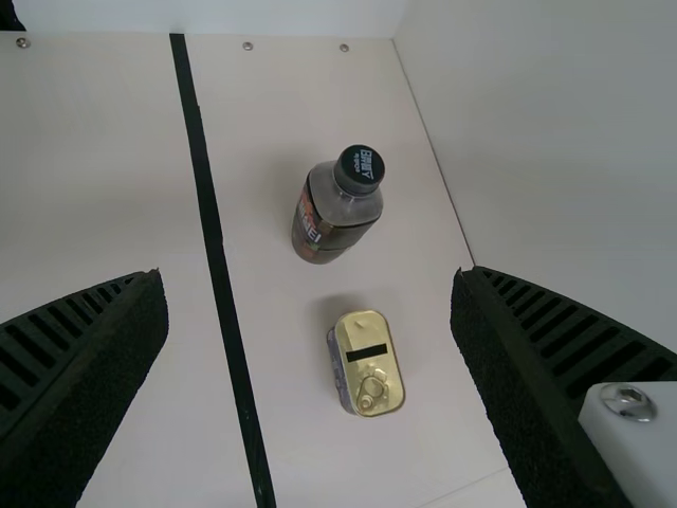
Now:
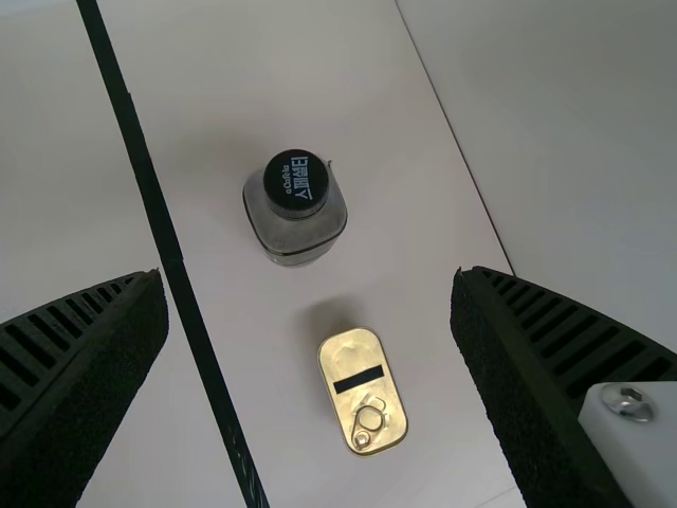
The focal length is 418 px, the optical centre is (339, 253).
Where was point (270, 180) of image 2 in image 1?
[344, 161]
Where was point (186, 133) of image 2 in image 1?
[242, 147]
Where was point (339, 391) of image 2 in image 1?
[349, 360]
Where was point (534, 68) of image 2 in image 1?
[516, 138]
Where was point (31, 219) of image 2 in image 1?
[101, 186]
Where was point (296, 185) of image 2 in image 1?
[363, 168]
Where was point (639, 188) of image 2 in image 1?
[587, 219]
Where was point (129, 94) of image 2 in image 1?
[201, 110]
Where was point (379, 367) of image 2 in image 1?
[384, 345]
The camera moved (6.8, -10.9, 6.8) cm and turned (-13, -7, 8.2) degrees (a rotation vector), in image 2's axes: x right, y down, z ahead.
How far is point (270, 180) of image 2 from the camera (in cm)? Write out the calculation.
In image 1: (344, 161)
Lens distortion: small
With the camera's turn undone = (344, 161) rotated by (13, 7, -8.2) degrees = (376, 50)
Shift in y = 50 - 180 = -130 px
Pixels from centre = 50 - 253 = -203 px
Depth = (focal length * move down - pixels from centre * move ahead) / shift = (418 * (-10.9) - (-203) * 6.8) / (-130) = (-4556.2 - (-1380.4)) / (-130) = -3175.8 / (-130) = 24.4 cm
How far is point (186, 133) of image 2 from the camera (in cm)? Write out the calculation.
In image 1: (242, 147)
Lens distortion: small
With the camera's turn undone = (242, 147) rotated by (13, 7, -8.2) degrees = (267, 55)
Shift in x = 267 - 186 = 81 px
Pixels from centre = 267 - 339 = -72 px
Depth = (focal length * move right - pixels from centre * move ahead) / shift = (418 * 6.8 - (-72) * 6.8) / 81 = (2842.4 - (-489.6)) / 81 = 3332 / 81 = 41.1 cm
